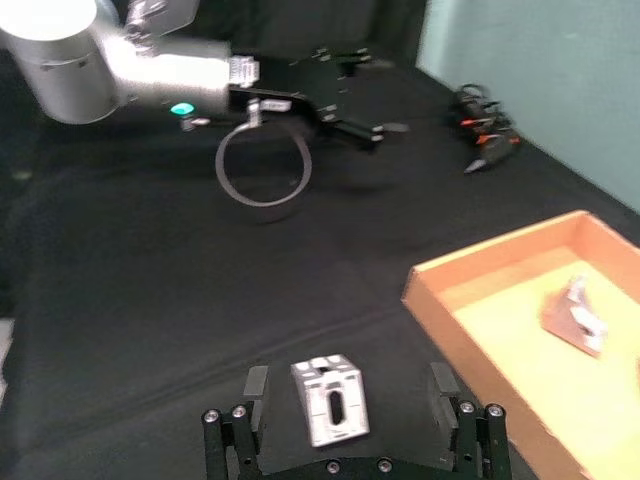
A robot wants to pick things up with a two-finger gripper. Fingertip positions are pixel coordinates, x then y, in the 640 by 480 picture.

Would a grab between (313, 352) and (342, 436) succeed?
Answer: No

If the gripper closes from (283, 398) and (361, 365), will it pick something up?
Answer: Yes

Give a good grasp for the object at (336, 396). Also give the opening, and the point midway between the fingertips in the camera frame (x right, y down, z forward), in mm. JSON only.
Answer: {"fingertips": [[284, 405], [368, 384]], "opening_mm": 57, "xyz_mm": [6, 98, 251]}

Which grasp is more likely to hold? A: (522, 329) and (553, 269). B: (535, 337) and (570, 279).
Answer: B

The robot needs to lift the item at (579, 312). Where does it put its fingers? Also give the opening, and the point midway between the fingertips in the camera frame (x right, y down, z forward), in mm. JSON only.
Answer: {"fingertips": [[550, 341], [563, 281]], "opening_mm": 73, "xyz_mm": [195, 56, 321]}

